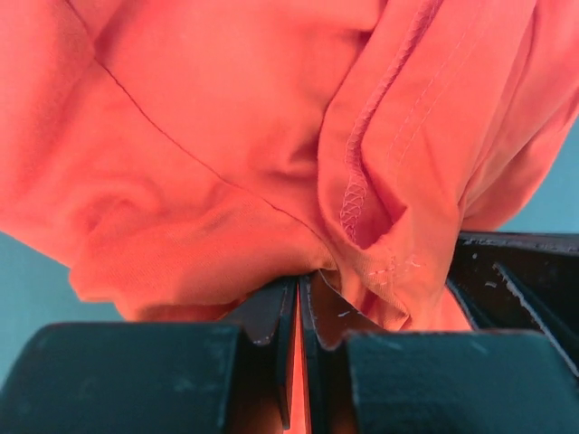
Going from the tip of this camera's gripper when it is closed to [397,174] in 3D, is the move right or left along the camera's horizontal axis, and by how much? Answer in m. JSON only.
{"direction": "right", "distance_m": 0.037}

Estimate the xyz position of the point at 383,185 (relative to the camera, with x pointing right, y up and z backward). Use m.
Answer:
(0.033, 0.012, -0.129)

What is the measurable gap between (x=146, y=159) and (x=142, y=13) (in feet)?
0.142

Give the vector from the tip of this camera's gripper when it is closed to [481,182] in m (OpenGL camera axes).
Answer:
(0.082, 0.035, -0.005)

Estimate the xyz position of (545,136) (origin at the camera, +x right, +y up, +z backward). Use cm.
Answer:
(11.7, 3.8, -16.2)

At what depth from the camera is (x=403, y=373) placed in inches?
1.22

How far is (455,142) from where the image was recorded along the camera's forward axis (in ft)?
0.434

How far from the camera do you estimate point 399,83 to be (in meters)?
0.127

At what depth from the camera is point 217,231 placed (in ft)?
0.379

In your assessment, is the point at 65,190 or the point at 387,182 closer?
the point at 65,190

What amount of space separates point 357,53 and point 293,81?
2.6 cm

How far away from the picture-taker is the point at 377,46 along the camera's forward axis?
0.403ft

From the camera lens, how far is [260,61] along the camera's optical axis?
0.373 feet

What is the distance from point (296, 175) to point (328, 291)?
0.045 metres

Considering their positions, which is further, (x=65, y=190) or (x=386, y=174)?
(x=386, y=174)

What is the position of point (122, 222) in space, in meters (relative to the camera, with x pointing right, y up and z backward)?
(-0.055, -0.002, -0.112)

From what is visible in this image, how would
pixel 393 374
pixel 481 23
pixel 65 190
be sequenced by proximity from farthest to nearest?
pixel 481 23
pixel 65 190
pixel 393 374

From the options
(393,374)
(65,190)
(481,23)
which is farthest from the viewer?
(481,23)

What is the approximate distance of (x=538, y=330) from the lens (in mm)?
125

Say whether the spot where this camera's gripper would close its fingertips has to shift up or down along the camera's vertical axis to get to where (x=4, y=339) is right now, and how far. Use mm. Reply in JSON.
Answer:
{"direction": "down", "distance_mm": 22}

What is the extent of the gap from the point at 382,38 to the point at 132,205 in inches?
4.00

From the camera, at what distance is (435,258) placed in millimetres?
138

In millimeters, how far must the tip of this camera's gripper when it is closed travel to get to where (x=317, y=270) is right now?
32

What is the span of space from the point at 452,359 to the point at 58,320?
0.133 metres

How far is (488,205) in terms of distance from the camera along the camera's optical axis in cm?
17.0

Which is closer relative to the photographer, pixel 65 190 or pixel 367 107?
pixel 65 190

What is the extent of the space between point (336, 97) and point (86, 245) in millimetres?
97
